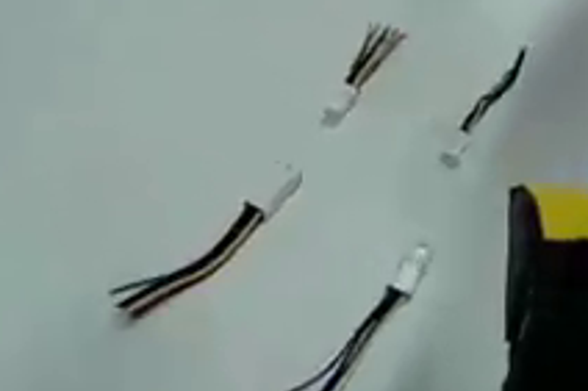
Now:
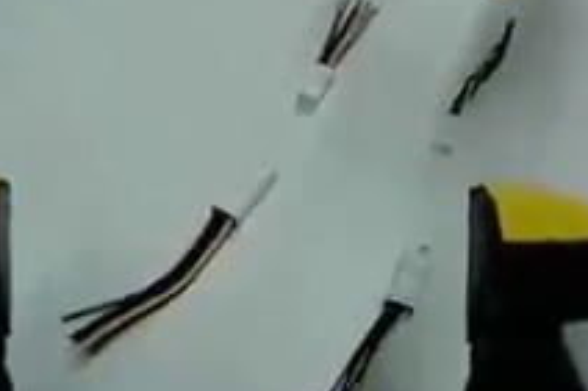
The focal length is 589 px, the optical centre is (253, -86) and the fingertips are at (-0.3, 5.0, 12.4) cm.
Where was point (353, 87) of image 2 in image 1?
[375, 104]
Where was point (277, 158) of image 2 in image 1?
[301, 163]
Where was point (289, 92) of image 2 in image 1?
[316, 108]
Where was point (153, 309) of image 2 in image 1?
[191, 284]
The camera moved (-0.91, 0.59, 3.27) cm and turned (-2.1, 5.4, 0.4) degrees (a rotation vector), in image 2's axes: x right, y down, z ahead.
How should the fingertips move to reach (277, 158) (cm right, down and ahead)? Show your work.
Same point in image 1: (301, 163)
Lens distortion: too large to triangulate
Estimated depth ≈ 20.4 cm
Right of the camera ≈ 0.9 cm
Down from the camera ≈ 9.0 cm
From the fingertips = (right, down, depth) − fingertips = (0.9, 9.0, 20.4) − (-0.3, 5.0, 12.4) = (1.2, 4.0, 8.0) cm
Between the fingers? no
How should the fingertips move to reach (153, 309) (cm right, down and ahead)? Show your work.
Same point in image 1: (191, 284)
Lens distortion: too large to triangulate
Estimated depth ≈ 14.7 cm
Right of the camera ≈ -3.0 cm
Down from the camera ≈ 11.9 cm
From the fingertips = (right, down, depth) − fingertips = (-3.0, 11.9, 14.7) − (-0.3, 5.0, 12.4) = (-2.7, 6.9, 2.3) cm
Between the fingers? no
